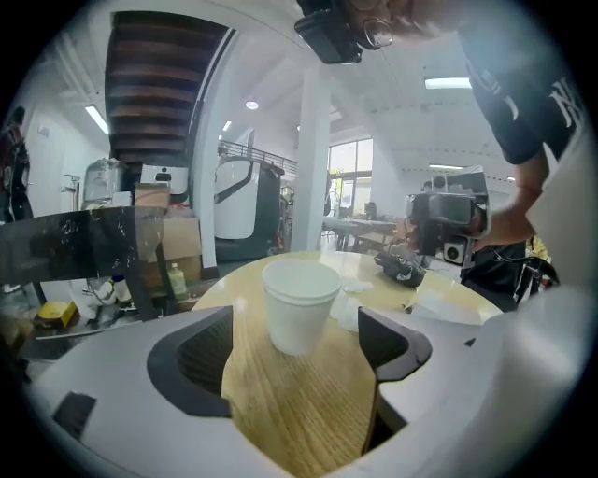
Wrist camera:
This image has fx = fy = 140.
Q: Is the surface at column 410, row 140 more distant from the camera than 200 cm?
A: Yes.
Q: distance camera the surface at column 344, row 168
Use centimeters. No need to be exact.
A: Around 599 cm.
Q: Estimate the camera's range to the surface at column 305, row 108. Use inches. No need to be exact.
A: Around 46 in.
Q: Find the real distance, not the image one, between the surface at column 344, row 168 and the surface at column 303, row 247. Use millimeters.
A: Around 6068 mm.
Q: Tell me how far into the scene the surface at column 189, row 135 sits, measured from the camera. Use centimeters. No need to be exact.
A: Around 149 cm.
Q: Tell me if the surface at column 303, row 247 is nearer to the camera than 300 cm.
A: Yes.
